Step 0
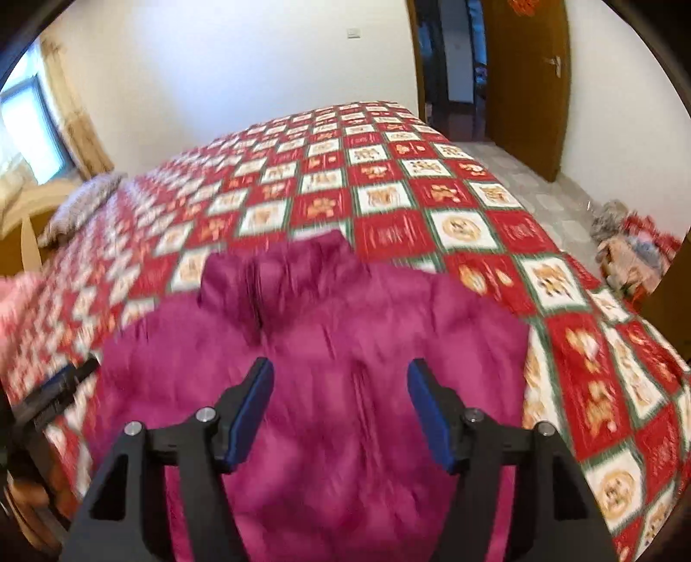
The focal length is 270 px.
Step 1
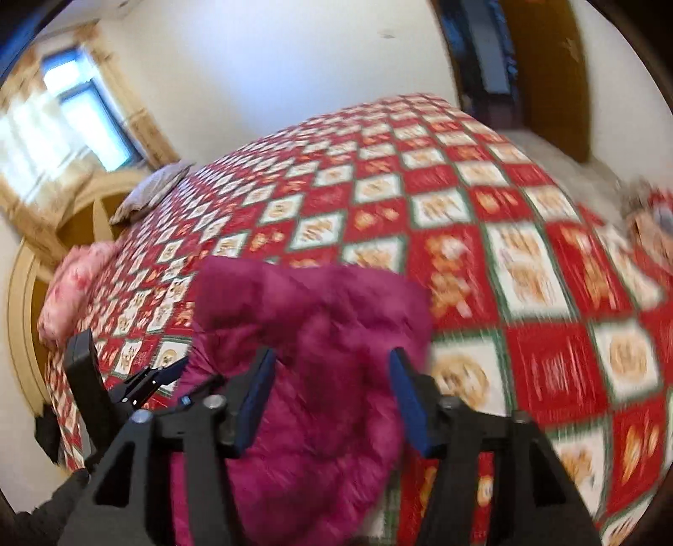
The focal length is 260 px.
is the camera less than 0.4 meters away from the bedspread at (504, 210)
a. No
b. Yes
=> b
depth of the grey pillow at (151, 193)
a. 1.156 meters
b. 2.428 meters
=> a
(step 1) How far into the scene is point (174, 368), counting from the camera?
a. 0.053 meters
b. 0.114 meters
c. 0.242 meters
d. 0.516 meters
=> c
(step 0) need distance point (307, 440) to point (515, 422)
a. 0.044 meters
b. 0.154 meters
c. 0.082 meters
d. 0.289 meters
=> b
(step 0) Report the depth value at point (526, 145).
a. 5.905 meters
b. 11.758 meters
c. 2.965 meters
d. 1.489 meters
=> d
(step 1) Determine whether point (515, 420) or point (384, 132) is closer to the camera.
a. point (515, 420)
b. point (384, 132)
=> a
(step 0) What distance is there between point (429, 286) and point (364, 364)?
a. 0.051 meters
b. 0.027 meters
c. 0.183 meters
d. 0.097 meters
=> d
